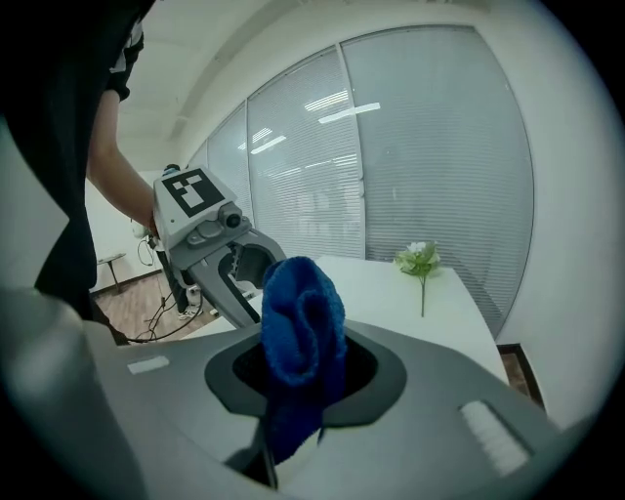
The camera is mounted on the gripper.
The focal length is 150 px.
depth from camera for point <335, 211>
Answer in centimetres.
96.7 centimetres.
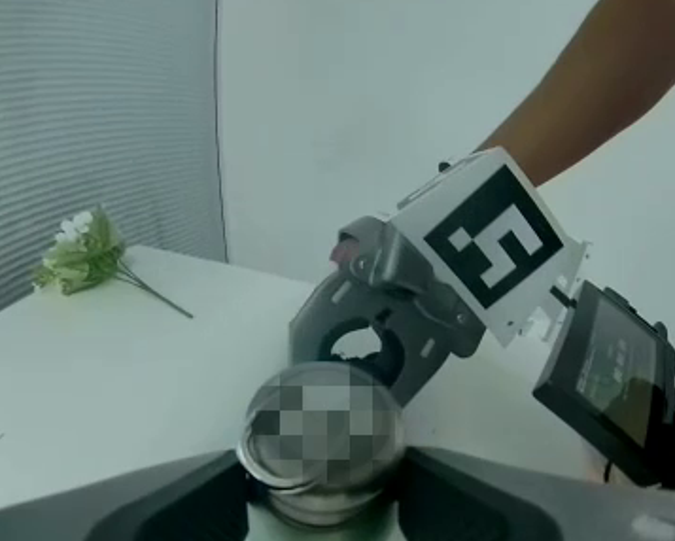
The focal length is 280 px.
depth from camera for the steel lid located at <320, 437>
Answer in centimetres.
7.5 centimetres.
